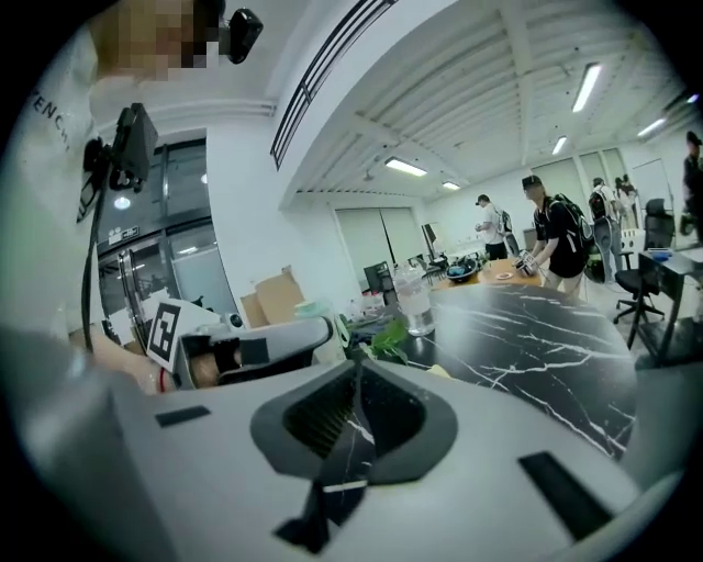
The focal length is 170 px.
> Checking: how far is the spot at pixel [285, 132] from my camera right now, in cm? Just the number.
215.3
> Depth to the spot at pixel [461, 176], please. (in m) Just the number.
3.913
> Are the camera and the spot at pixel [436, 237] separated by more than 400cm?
yes
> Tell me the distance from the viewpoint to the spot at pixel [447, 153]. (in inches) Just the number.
106.4
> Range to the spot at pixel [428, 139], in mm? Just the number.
2220
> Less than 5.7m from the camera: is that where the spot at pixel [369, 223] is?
yes
